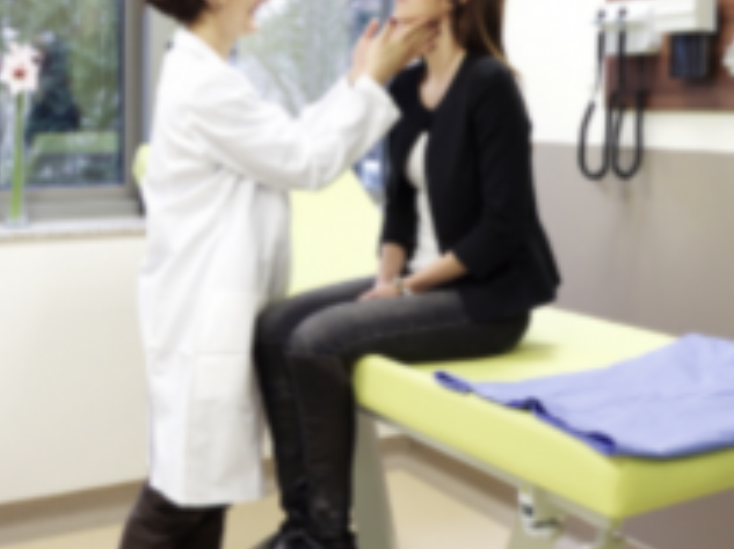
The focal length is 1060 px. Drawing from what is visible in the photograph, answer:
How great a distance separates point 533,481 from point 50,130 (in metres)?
2.29

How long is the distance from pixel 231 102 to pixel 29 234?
1346 mm

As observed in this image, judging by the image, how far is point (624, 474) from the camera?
62.9 inches

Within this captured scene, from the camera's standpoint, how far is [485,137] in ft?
6.87

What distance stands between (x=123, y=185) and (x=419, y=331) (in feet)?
5.89

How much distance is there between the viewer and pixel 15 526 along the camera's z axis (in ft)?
10.8

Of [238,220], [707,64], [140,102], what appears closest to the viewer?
[238,220]

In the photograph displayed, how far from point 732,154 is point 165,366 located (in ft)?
5.18

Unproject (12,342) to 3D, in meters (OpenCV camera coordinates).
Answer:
(-1.08, 0.20, 3.22)

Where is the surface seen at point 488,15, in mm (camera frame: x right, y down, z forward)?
(255, -552, 2208)

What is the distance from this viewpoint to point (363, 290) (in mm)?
2431

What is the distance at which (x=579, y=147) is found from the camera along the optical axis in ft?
10.7

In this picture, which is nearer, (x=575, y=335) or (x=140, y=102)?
(x=575, y=335)

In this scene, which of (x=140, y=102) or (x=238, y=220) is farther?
(x=140, y=102)

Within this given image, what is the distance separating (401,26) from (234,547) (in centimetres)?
175

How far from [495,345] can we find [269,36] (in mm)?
1973

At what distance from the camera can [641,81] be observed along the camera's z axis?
305cm

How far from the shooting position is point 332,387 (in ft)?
6.89

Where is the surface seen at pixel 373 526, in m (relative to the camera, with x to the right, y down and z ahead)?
(0.01, 0.57, 2.55)

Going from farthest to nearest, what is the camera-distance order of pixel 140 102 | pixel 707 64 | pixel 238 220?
1. pixel 140 102
2. pixel 707 64
3. pixel 238 220

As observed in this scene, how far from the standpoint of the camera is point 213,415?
2.20 m

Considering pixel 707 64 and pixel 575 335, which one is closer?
pixel 575 335

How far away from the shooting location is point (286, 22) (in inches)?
150
